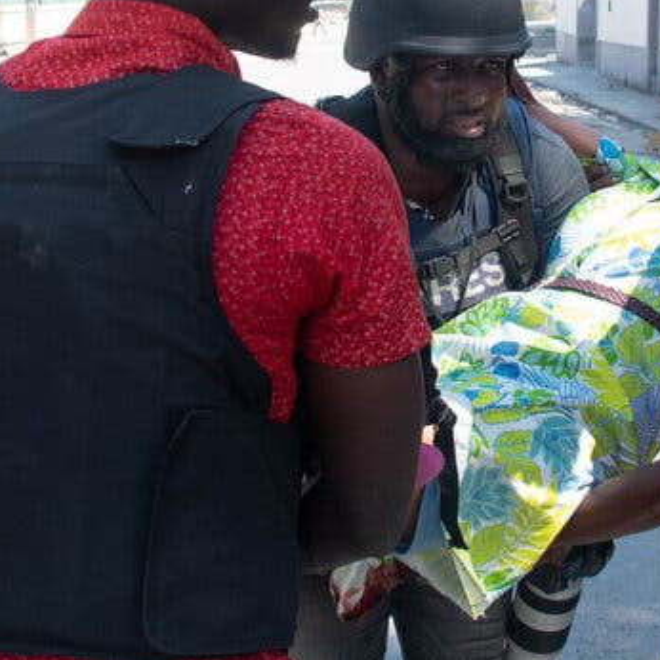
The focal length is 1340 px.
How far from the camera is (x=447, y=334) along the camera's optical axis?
2.22 m

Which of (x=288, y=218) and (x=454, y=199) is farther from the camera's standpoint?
(x=454, y=199)

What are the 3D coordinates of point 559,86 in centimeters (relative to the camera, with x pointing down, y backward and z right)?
(-486, -2626, 459)

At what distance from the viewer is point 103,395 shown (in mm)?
1257

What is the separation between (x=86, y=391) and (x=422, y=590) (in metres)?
1.25

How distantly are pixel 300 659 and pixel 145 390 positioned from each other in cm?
120

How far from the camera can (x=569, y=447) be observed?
200cm

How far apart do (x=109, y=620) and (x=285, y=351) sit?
0.30 m

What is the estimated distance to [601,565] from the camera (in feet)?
7.81

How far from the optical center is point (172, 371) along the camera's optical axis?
126 cm

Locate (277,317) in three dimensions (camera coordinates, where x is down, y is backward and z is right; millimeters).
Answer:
(-12, -1284, -50)

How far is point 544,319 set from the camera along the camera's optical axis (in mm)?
2132

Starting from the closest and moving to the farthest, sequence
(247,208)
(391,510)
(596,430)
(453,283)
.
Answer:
(247,208) < (391,510) < (596,430) < (453,283)

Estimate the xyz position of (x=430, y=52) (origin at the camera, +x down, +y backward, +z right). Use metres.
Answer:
(-0.51, -2.41, 0.18)

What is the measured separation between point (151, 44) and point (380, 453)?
488 mm

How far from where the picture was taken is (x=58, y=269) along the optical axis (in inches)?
49.7

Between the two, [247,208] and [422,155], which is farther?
[422,155]

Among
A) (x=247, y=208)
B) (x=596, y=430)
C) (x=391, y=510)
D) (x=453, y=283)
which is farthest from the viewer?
(x=453, y=283)

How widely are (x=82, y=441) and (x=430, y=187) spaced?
4.58 feet

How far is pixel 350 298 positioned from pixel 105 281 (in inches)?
9.1

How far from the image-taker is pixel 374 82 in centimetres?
257

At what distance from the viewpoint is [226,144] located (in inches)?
49.4

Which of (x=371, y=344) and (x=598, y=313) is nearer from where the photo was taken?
(x=371, y=344)
